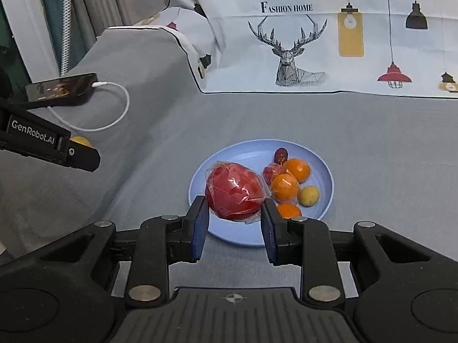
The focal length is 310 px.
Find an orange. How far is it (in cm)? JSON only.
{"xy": [298, 168], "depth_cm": 41.4}
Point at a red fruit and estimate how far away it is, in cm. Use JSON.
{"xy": [234, 192], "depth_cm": 12.8}
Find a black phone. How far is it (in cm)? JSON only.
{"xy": [71, 91], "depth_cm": 41.4}
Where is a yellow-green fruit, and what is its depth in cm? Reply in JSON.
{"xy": [309, 195], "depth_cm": 38.0}
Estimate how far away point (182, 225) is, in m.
0.102
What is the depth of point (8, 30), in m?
0.950
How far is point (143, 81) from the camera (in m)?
0.515
